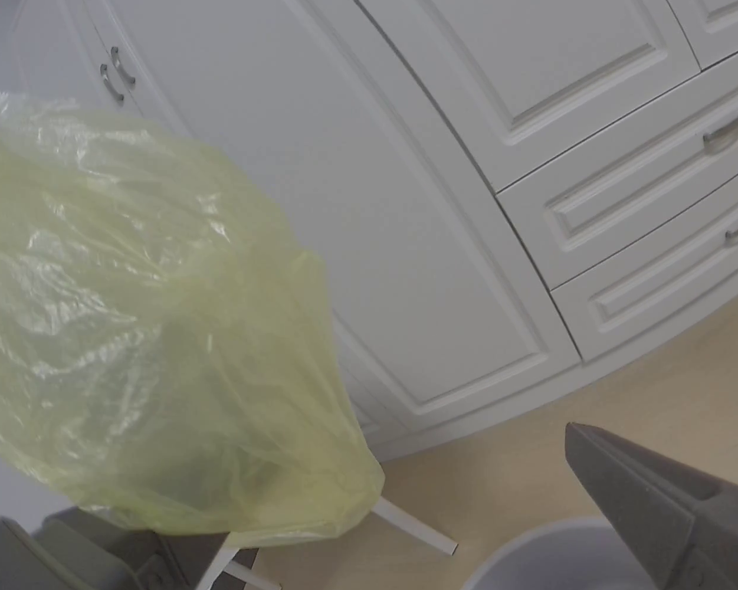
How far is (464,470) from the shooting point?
0.579m

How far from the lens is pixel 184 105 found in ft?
1.390

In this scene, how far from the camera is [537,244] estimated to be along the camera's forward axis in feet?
1.319

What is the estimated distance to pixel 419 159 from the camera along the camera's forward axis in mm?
390

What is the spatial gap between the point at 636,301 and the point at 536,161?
1.023 feet

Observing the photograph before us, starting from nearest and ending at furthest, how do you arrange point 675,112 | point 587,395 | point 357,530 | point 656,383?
point 675,112
point 656,383
point 587,395
point 357,530

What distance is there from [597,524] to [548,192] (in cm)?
39.5

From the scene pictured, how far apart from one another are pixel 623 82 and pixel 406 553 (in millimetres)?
880

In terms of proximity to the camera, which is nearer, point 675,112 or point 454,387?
point 675,112

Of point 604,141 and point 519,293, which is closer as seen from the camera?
point 604,141

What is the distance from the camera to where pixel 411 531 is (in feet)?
1.341

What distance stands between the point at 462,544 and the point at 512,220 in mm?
566

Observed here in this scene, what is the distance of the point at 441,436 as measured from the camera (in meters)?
0.660

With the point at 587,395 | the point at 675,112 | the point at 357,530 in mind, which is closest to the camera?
the point at 675,112

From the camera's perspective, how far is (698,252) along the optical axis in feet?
1.077

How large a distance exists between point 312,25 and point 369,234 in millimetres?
318

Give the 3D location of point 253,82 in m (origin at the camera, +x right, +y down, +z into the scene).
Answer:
(-0.182, -0.310, 0.386)

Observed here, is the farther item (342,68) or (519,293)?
(519,293)

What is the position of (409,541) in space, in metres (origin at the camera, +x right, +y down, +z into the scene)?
(0.065, 0.502, 0.517)

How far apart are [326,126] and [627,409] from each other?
0.692 m

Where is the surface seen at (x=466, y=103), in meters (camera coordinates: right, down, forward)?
(0.122, -0.251, 0.340)

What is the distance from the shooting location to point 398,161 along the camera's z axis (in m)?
0.398

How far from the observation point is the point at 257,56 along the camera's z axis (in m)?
0.367
